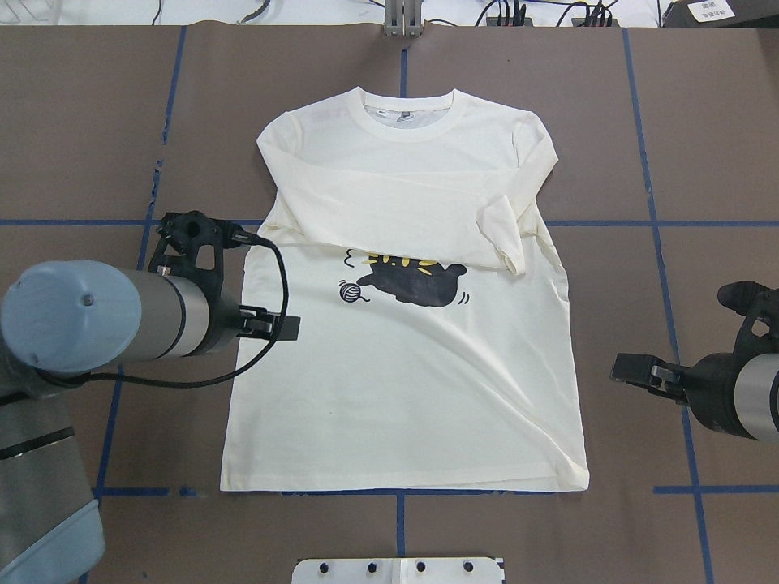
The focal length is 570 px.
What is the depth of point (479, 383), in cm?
79.9
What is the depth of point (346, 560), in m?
0.716
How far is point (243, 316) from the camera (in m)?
0.582
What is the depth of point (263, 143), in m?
0.924
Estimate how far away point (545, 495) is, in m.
0.759
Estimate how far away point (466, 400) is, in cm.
79.8
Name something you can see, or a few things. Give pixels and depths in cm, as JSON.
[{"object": "aluminium frame post", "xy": [402, 18], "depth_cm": 98.9}]
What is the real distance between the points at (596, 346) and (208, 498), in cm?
57.5
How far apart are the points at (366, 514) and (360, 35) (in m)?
0.810
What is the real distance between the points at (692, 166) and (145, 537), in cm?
98.4
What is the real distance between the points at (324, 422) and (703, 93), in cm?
84.7
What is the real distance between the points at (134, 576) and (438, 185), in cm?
69.0
